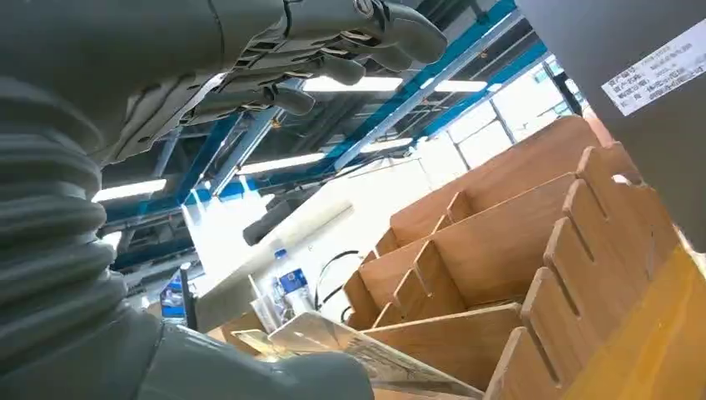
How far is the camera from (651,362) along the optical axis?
0.13 meters

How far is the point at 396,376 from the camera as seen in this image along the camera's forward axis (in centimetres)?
13.7

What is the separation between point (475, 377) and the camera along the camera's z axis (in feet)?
0.46

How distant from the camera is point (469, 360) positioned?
0.457 ft

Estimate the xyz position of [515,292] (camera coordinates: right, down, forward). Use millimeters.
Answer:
(88, 51, 199)

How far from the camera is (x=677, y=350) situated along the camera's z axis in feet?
0.46

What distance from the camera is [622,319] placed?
13.2 cm

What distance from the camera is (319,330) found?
0.12m

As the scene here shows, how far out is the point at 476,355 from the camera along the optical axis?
0.14 meters
